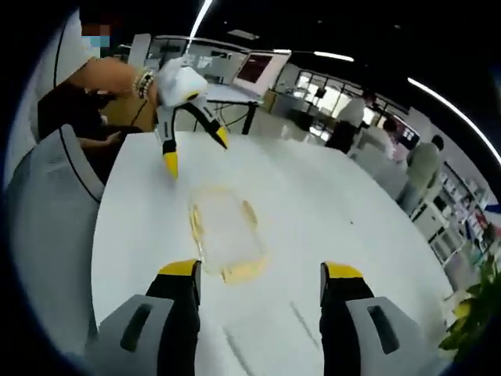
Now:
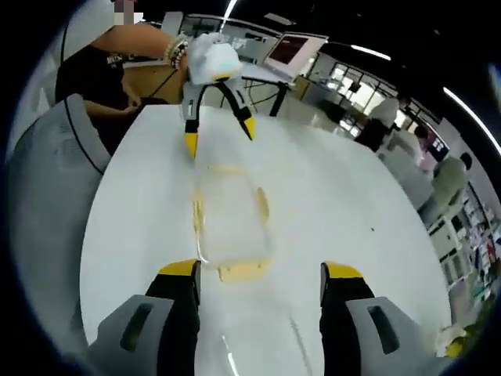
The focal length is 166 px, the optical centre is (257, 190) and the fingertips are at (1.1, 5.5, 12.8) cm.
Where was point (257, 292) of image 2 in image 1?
[258, 291]
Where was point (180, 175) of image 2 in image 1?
[168, 196]
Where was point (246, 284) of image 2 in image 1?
[248, 283]
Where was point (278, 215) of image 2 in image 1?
[265, 222]
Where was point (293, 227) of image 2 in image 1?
[280, 231]
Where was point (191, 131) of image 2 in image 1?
[169, 151]
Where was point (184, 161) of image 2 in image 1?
[169, 184]
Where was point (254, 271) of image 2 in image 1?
[253, 272]
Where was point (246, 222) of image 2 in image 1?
[238, 231]
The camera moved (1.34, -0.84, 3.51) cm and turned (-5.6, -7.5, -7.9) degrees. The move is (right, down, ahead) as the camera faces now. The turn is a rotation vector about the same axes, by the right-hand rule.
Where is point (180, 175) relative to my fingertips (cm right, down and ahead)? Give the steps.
Match in image 1: (168, 196)
Lens distortion: too large to triangulate
Depth by eye ~ 27.1 cm
Right of the camera ~ -13.6 cm
Down from the camera ~ -2.6 cm
From the fingertips = (right, down, depth) - fingertips = (-13.6, -2.6, 27.1) - (1.1, 5.5, 12.8) = (-14.7, -8.1, 14.3) cm
Is that point where the fingertips would close? no
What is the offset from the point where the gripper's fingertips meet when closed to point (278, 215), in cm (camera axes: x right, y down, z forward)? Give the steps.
Match in image 1: (265, 222)
Lens distortion: small
Corrected for the turn = (265, 222) rotated by (5.6, 7.5, 7.9) degrees = (283, 208)
Parallax in y = 208 - 215 = -7 px, too small to triangulate
Depth by eye ~ 28.2 cm
Right of the camera = (x - centre x) * depth / focal length = (278 - 257) * 28.2 / 166 = 3.6 cm
Down from the camera = (y - centre y) * depth / focal length = (215 - 190) * 28.2 / 166 = 4.2 cm
From the fingertips = (right, down, depth) - fingertips = (3.6, 4.2, 28.2) - (1.1, 5.5, 12.8) = (2.5, -1.3, 15.4) cm
Is that point where the fingertips would close? no
